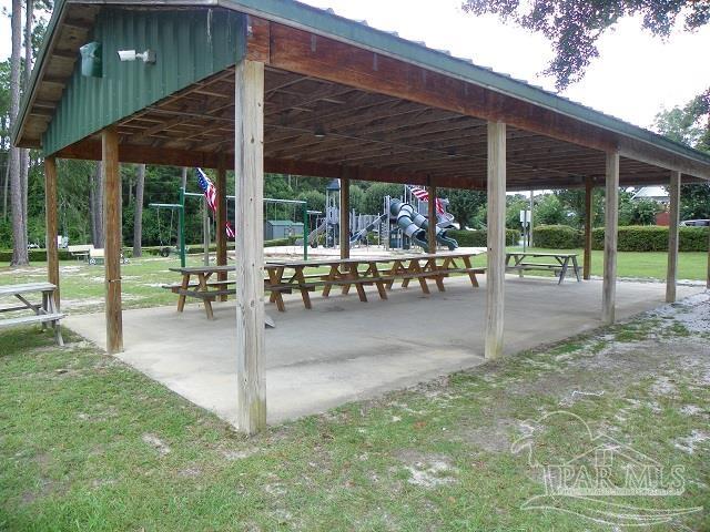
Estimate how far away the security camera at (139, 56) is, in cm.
446.2
